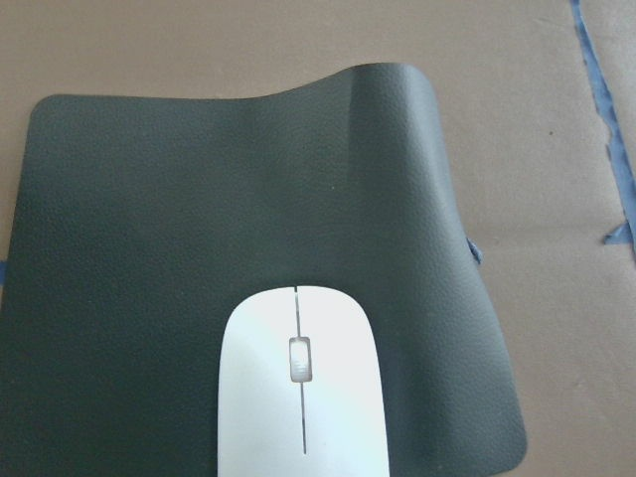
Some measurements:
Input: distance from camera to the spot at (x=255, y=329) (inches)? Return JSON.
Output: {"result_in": 6.7}
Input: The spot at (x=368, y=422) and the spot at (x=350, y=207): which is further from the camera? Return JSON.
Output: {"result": "spot at (x=350, y=207)"}
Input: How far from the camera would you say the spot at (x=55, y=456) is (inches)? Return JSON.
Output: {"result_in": 6.6}
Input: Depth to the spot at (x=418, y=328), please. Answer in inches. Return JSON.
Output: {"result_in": 7.4}
